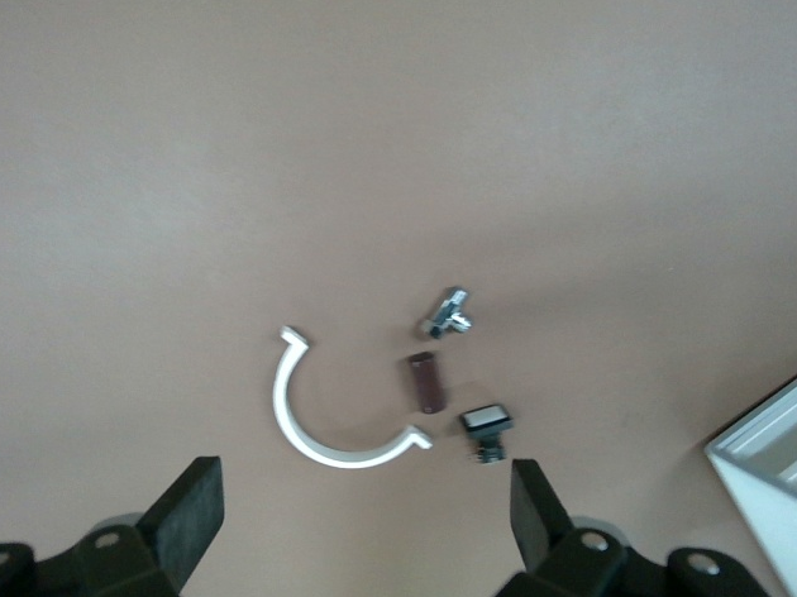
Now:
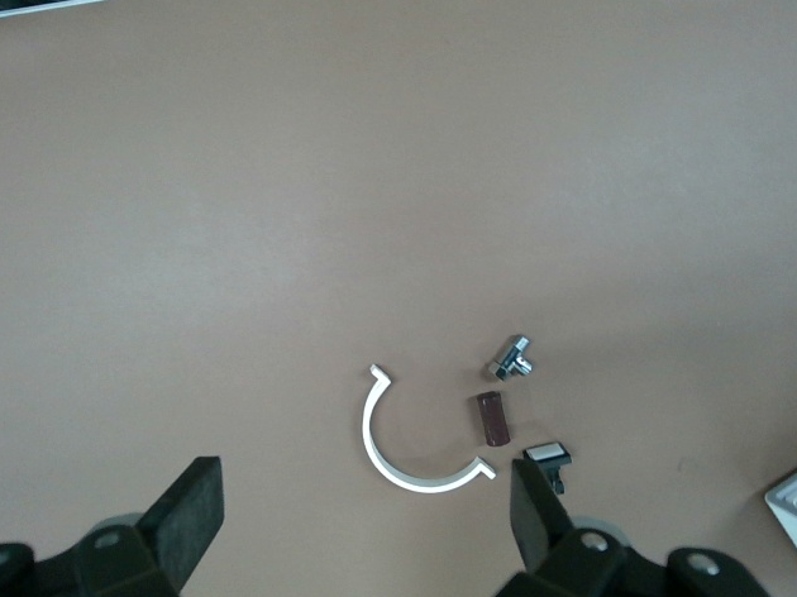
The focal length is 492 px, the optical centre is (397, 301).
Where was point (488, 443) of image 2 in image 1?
[423, 410]
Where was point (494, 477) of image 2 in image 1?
[429, 447]
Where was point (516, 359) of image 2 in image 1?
[453, 315]
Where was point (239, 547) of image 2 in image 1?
hidden
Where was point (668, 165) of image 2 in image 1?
[624, 87]
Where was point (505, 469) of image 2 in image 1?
[441, 439]
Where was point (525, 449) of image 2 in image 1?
[462, 414]
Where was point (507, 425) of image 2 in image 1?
[443, 389]
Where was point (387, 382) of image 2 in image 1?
[304, 346]
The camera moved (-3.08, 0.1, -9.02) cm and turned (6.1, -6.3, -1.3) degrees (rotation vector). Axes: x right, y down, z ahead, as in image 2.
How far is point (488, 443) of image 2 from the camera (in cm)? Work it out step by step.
Match in image 1: (423, 410)
Lens distortion: small
Without the rotation = (423, 410) rotated by (-6.1, 6.3, 1.3) degrees = (476, 469)
Parallax in y = 469 - 443 = 26 px
Pixels from centre = 469 - 301 = 168 px
Depth = (focal length * move down - pixels from centre * move ahead) / parallax = (492 * 0.1 - 168 * (-9.02)) / 26 = (49.2 - (-1515.36)) / 26 = 1564.56 / 26 = 60.2 cm
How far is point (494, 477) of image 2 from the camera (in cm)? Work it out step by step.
Match in image 1: (429, 447)
Lens distortion: small
Without the rotation = (429, 447) rotated by (-6.1, 6.3, 1.3) degrees = (482, 510)
Parallax in y = 510 - 477 = 33 px
Pixels from centre = 510 - 301 = 209 px
Depth = (focal length * move down - pixels from centre * move ahead) / parallax = (492 * 0.1 - 209 * (-9.02)) / 33 = (49.2 - (-1885.18)) / 33 = 1934.38 / 33 = 58.6 cm
